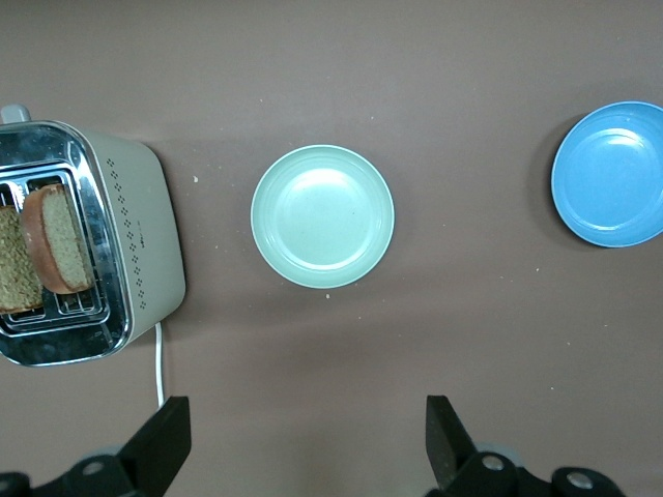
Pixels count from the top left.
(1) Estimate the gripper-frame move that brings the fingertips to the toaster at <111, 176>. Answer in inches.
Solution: 8.8 inches left, 4.7 inches up, 10.4 inches forward
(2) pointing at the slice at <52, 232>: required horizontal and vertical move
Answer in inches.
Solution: 9.8 inches left, 2.5 inches up
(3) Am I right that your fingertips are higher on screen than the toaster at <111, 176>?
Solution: no
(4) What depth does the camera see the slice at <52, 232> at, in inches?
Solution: 14.3 inches
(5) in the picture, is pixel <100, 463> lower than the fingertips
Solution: yes
